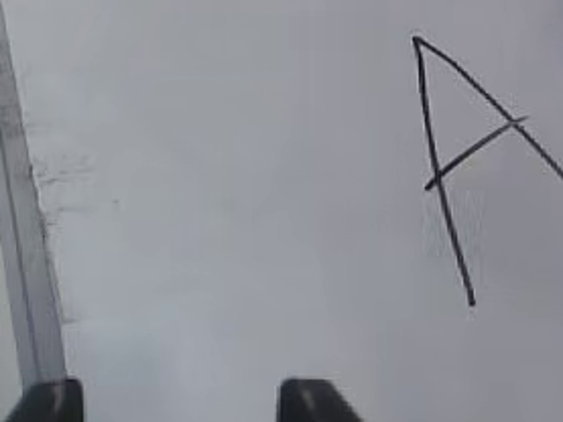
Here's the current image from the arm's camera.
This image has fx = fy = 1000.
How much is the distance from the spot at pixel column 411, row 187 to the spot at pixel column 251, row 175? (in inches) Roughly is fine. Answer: 3 inches
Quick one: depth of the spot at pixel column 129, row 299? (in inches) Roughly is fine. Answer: 15 inches
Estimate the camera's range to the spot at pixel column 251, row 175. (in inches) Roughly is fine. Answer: 17 inches
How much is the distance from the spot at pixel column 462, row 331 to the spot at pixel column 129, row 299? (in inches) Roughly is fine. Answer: 5 inches
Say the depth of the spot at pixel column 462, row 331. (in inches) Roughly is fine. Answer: 16 inches
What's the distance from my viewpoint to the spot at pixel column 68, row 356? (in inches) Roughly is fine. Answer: 15 inches
